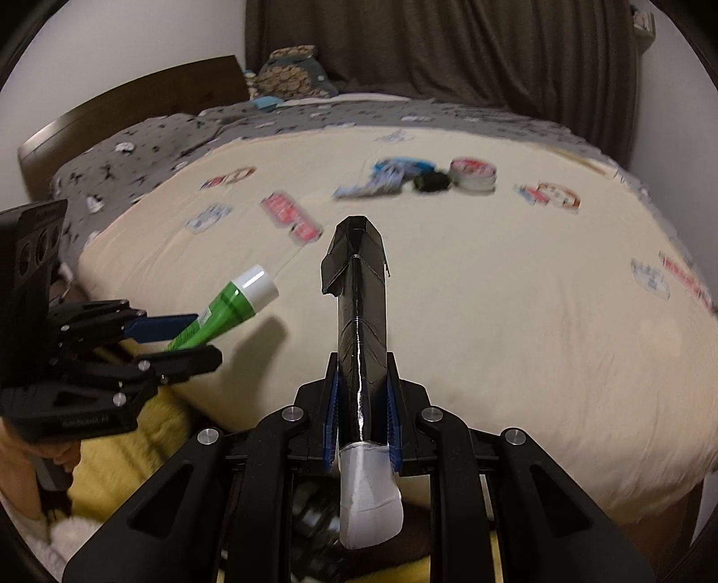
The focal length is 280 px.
| the spot at [299, 283] distance to camera | 23.6 cm. |
| 3D distance between the spot at [570, 343] and the spot at [555, 373] | 3.2 cm. |
| viewer distance to the spot at [396, 74] | 122.1 cm. |
